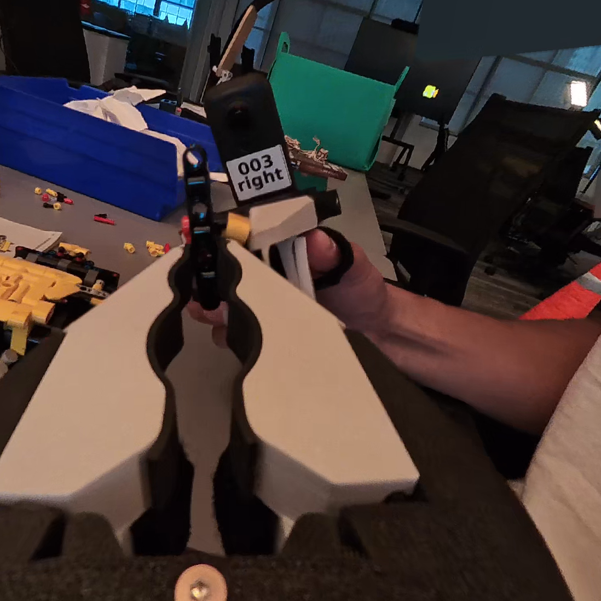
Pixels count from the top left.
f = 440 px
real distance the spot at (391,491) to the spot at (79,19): 1.842 m
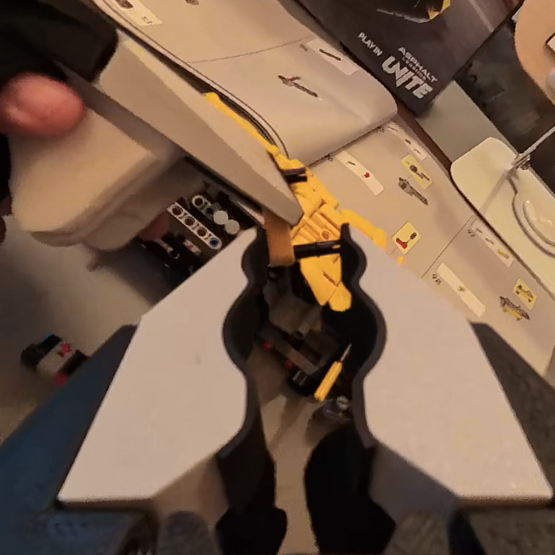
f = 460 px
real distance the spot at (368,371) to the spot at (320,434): 0.186 m
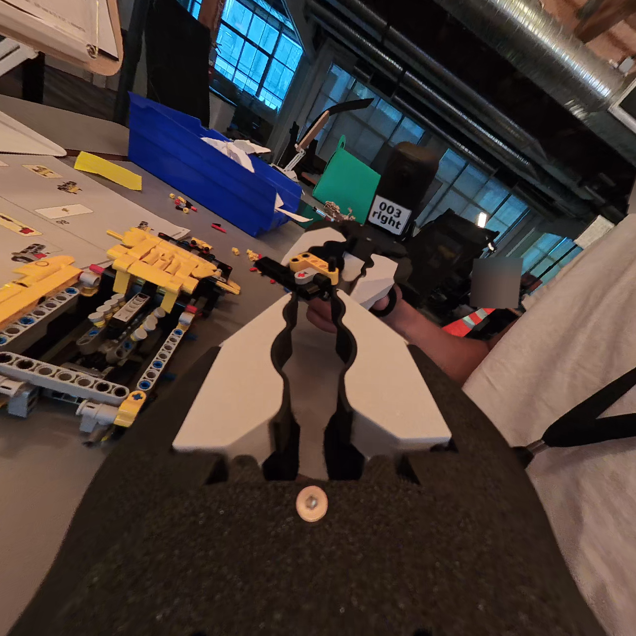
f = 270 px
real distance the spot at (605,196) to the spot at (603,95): 2.879 m
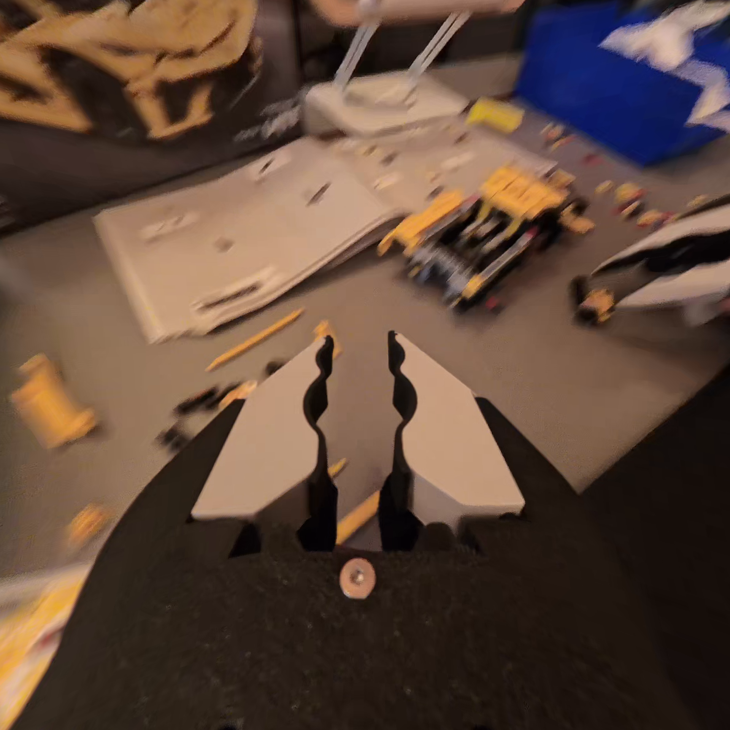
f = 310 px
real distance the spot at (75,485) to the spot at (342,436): 0.170 m
